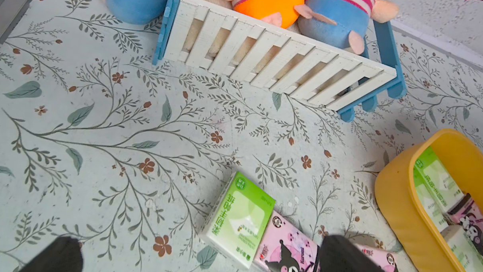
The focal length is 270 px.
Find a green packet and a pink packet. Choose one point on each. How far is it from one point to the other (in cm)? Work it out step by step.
Green packet: pixel (238, 221), depth ≈ 26.4 cm
Pink packet: pixel (288, 252), depth ≈ 27.6 cm
Offset across the image ≈ 6.4 cm
Depth offset = 27.6 − 26.4 = 1.2 cm
Total distance = √(offset across the image² + depth offset²) = √(6.4² + 1.2²) = 6.5 cm
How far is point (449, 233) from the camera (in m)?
0.347
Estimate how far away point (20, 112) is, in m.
0.275
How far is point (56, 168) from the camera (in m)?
0.264
